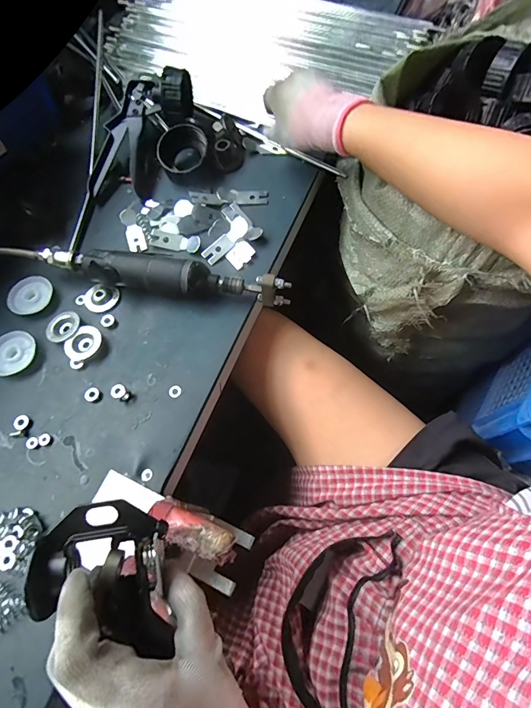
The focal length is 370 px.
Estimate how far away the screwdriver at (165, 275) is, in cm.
39.9
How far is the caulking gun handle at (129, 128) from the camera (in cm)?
47.9
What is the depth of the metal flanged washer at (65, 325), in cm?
40.1
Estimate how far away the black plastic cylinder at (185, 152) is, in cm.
47.3
